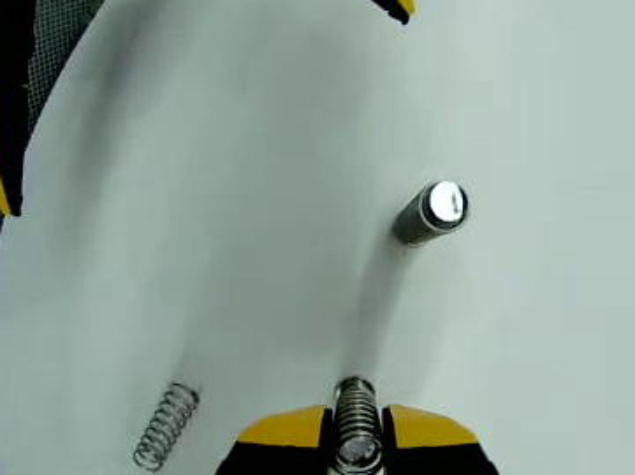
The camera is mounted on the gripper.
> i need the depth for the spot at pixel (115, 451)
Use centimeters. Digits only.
16.0
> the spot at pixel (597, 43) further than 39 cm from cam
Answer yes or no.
no
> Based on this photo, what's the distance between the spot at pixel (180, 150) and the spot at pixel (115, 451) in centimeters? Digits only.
16.8
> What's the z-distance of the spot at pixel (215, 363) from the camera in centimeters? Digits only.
16.0
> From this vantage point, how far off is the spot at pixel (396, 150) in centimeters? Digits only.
16.3
